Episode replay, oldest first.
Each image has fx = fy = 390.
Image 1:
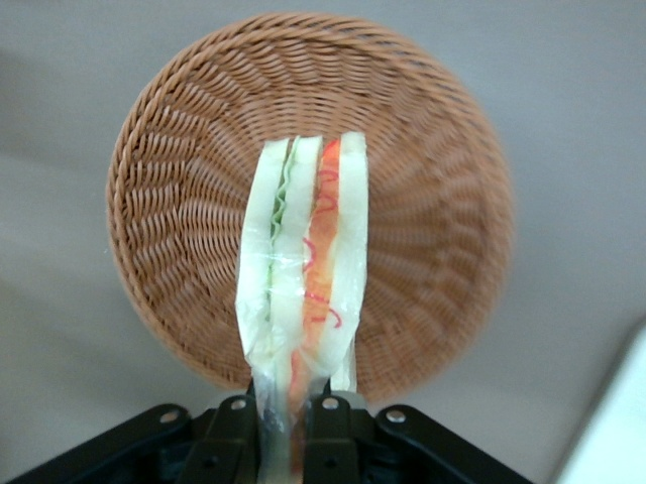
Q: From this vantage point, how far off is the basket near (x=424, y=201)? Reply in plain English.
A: Estimated at 30.5 centimetres.
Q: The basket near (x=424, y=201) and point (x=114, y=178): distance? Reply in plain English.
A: Approximately 23.3 centimetres.
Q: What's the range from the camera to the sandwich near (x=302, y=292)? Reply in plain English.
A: Depth: 13.5 centimetres.
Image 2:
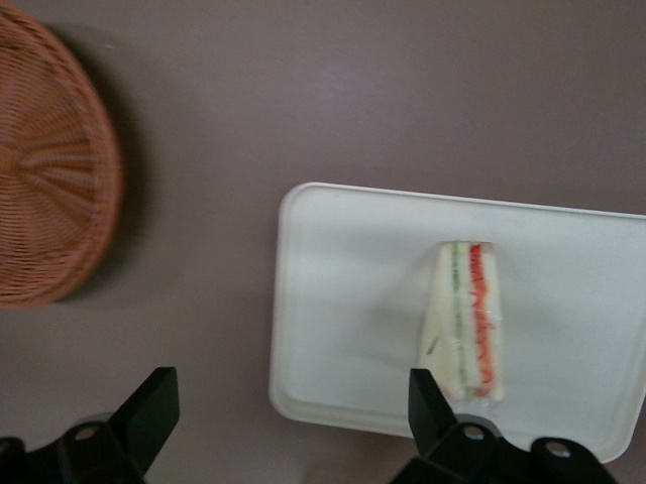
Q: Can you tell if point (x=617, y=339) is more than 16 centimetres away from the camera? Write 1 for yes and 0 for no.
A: 1
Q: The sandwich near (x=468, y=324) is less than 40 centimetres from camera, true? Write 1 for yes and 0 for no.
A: 1
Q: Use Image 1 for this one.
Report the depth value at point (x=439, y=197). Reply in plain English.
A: Its depth is about 30.0 centimetres.
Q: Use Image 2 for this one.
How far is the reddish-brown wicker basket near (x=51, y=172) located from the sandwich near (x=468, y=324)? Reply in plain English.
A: Approximately 42.8 centimetres.
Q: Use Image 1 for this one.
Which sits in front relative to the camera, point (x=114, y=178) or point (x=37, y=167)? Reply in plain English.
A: It's point (x=114, y=178).
